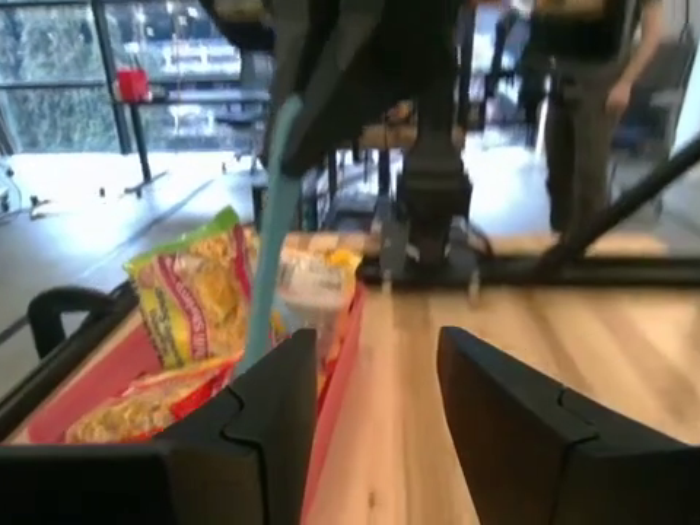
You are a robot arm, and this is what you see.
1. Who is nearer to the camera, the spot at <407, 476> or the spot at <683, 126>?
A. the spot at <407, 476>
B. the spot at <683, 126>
A. the spot at <407, 476>
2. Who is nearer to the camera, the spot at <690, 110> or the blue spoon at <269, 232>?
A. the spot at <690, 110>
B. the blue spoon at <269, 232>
B. the blue spoon at <269, 232>
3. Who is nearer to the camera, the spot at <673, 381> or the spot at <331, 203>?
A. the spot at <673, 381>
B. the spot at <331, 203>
A. the spot at <673, 381>
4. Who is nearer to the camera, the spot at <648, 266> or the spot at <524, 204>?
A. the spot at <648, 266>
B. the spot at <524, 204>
A. the spot at <648, 266>
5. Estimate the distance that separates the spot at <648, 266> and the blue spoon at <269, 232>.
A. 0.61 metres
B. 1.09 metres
A. 0.61 metres
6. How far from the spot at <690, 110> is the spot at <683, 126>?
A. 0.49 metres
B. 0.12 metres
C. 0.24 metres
B. 0.12 metres
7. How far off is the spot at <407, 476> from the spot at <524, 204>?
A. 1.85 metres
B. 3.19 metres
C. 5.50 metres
B. 3.19 metres
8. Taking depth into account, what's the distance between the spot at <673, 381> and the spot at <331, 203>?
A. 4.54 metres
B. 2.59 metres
B. 2.59 metres
